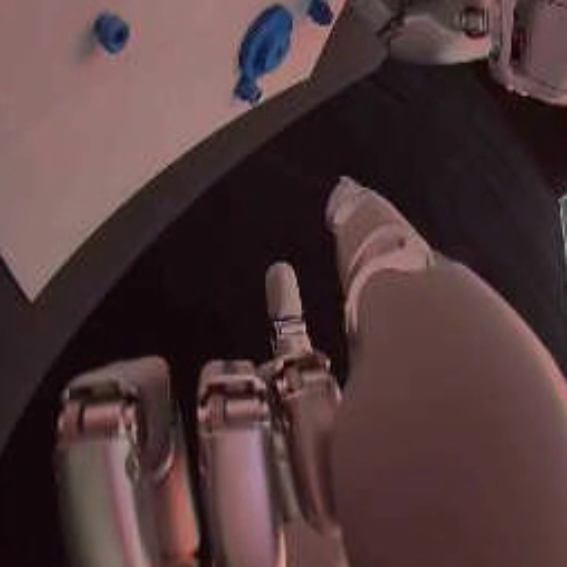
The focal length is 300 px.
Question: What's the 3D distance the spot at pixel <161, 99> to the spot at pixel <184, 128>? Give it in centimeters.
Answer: 5.0 centimeters

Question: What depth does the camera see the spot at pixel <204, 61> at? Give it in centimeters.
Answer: 22.0 centimeters

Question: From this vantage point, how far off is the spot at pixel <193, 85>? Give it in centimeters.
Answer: 23.0 centimeters

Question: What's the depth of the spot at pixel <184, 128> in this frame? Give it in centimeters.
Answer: 25.9 centimeters

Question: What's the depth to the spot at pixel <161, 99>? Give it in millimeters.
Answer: 209 millimeters

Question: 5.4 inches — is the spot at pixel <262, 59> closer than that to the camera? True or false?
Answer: false

